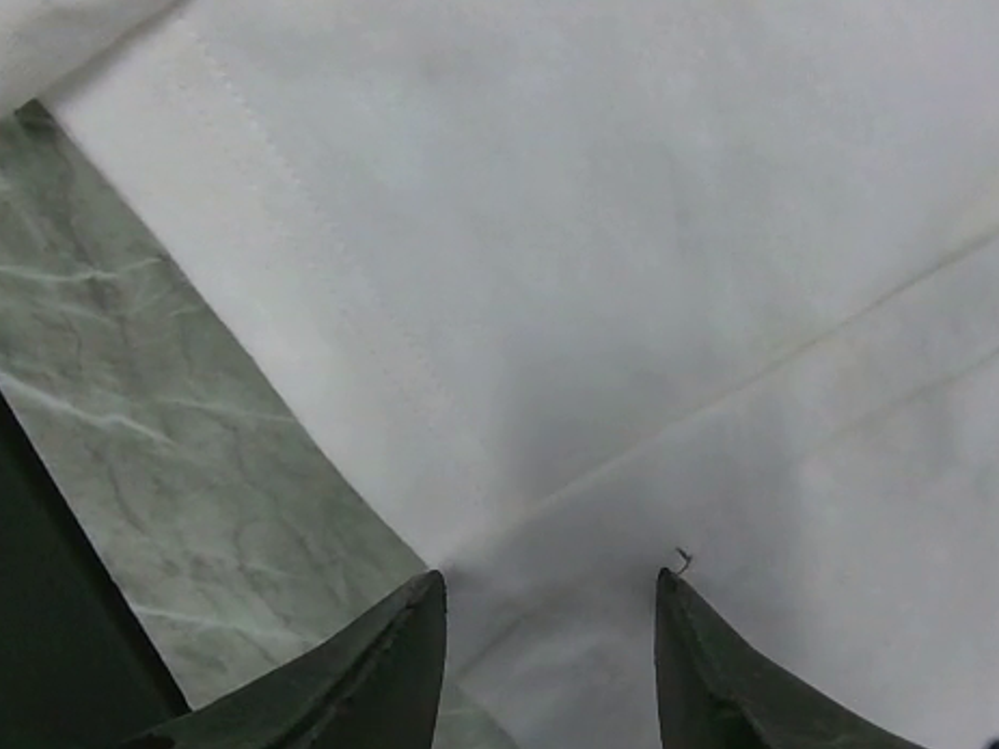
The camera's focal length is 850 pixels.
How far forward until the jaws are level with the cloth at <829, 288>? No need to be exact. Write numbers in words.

Three centimetres

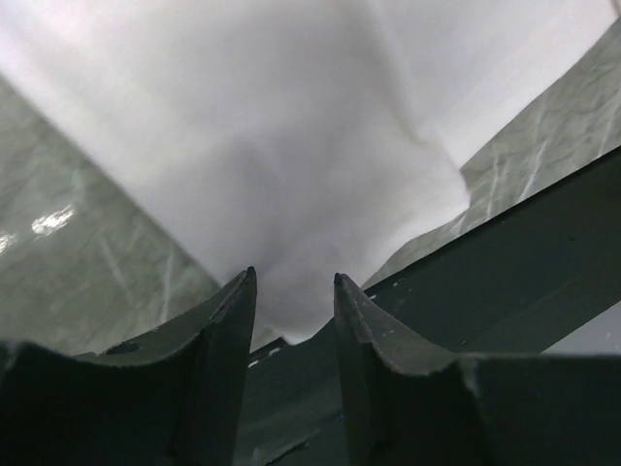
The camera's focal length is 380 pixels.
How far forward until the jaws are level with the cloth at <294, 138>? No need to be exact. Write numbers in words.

Three centimetres

